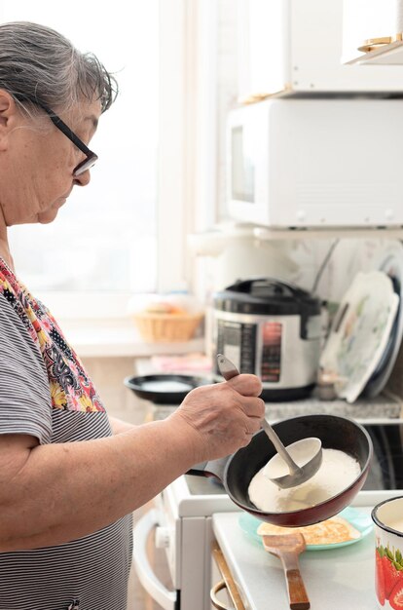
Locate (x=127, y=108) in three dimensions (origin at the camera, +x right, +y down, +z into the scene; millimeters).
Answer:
(-268, -706, 3191)

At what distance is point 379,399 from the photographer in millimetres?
2250

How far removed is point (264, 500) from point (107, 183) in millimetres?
2088

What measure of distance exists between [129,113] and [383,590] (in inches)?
95.6

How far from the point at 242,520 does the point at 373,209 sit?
766mm

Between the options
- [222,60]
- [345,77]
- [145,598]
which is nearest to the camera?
[345,77]

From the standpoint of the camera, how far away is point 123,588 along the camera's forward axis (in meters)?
1.30

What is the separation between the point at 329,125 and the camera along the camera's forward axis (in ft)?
6.00

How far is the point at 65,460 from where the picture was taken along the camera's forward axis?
0.96 m

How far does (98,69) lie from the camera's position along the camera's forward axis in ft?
3.74

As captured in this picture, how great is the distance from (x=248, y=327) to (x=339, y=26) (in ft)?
2.63

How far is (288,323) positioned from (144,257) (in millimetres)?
1174

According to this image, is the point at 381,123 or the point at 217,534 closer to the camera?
the point at 217,534

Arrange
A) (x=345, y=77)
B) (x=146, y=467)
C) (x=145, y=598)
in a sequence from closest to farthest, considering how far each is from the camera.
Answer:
(x=146, y=467) < (x=345, y=77) < (x=145, y=598)

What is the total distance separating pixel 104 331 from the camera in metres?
3.19

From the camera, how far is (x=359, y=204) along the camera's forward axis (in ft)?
6.05

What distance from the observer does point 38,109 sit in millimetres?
1041

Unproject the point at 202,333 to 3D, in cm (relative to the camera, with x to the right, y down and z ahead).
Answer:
(1, 10, 317)

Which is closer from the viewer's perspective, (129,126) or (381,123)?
(381,123)

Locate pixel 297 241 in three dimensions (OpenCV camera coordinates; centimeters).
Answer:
(30, -20, 274)

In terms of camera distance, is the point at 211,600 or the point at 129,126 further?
the point at 129,126

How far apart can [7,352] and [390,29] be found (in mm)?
581

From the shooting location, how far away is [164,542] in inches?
68.6
